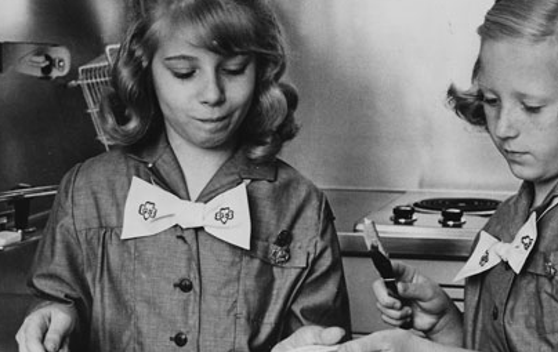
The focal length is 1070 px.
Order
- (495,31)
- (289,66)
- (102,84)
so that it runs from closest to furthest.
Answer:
1. (495,31)
2. (102,84)
3. (289,66)

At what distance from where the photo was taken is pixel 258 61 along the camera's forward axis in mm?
1740

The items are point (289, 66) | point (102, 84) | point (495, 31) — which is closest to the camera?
point (495, 31)

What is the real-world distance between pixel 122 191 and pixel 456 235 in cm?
106

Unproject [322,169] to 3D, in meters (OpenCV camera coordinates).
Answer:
(0.14, -0.02, 3.34)

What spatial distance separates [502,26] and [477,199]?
5.05 feet

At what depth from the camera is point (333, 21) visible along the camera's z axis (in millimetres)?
3262

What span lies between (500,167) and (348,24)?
2.07ft

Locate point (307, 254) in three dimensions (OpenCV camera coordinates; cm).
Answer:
(5, 13, 171)

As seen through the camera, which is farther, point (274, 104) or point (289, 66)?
point (289, 66)

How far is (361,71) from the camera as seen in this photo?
326 cm

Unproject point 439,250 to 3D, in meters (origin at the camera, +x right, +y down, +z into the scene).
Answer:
(0.38, 0.18, 2.55)

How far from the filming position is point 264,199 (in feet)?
5.71

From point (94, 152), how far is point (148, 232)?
1.46m

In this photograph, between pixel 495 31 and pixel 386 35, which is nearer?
pixel 495 31

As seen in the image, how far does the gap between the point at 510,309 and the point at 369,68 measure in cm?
178

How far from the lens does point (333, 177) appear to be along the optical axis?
3.33m

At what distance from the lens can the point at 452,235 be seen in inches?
100

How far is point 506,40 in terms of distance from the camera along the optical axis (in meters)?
1.49

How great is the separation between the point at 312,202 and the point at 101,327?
1.29 ft

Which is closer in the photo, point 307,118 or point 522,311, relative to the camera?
point 522,311

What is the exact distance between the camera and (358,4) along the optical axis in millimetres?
3236

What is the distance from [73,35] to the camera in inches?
115
